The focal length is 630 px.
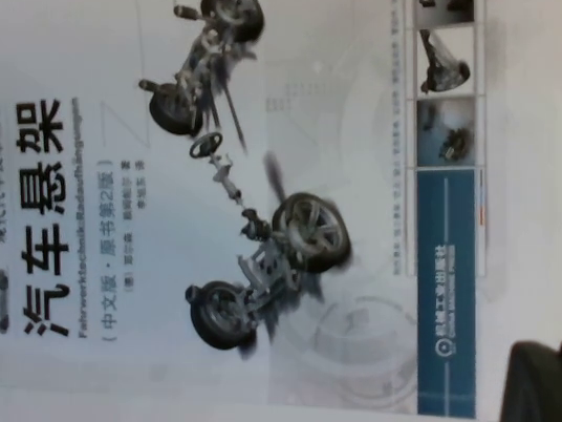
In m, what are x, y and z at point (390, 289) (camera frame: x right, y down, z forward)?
(0.036, 0.026, 0.207)

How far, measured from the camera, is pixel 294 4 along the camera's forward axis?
0.734 ft

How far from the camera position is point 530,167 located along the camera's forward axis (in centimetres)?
19.8

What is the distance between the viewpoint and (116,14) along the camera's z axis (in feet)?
0.789

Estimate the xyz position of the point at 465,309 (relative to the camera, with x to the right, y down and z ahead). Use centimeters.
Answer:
(5.8, 3.1, 20.0)

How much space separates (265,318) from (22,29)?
0.479ft

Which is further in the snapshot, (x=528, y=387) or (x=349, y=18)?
(x=349, y=18)

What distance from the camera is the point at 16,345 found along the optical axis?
0.823 ft

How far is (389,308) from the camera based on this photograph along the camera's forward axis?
0.206 meters

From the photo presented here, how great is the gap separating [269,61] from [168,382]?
0.120 meters

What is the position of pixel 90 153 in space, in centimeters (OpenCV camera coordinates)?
(-7.1, -2.1, 24.1)

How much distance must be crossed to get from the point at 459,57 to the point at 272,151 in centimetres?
7.0

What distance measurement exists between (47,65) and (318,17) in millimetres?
106

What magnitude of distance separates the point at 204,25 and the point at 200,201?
0.063 metres

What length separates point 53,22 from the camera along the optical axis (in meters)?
0.247

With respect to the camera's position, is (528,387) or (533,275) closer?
(528,387)

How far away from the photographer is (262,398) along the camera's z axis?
0.220m

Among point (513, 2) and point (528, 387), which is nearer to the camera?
point (528, 387)

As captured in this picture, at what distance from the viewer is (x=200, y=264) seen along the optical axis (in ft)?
0.742

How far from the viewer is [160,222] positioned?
0.232 m

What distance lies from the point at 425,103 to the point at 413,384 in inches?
3.61
